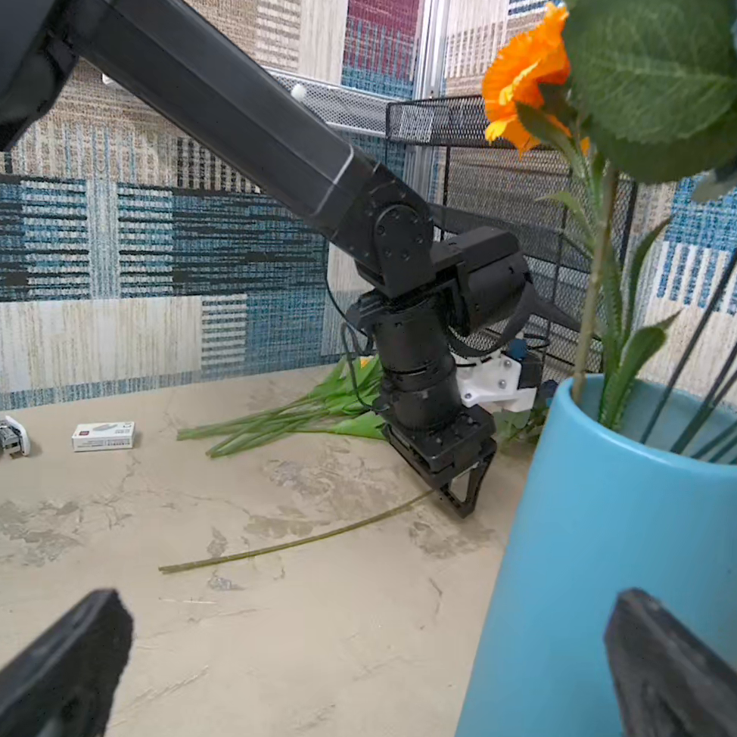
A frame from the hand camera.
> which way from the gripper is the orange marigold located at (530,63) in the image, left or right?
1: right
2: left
1: right
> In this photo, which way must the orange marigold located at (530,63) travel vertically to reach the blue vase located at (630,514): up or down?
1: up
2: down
2: down
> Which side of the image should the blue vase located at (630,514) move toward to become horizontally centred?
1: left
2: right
1: left
